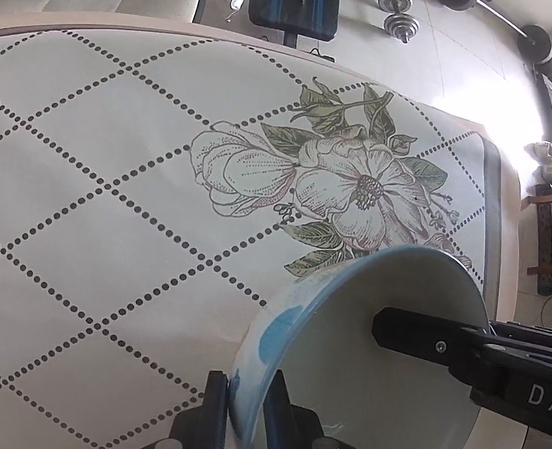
how far away is point (262,218) from the camera in this shot
Measure in metres. Format: JSON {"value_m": 0.177}
how far away is point (25,247) from the camera in this shot
Measure in metres. Format: JSON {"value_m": 0.135}
how far away is point (353,136) from the camera in this shot
Measure in metres. Format: JSON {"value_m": 0.202}
how far away is point (382,357) from the camera in this shot
Measure in metres. Format: JSON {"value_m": 0.148}
how far away is point (46,244) from the camera in this shot
Measure in metres. Format: JSON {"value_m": 0.139}
how far away is point (459,69) from the camera in this shot
Measure in metres. Format: JSON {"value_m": 1.364}
Estimate the distance from the camera to point (347,401). Measure in metres. Format: JSON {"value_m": 0.143}
Roughly how far is point (347,401) from point (459,69) in the actual scene? Measure in metres. Format: JSON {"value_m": 1.712}
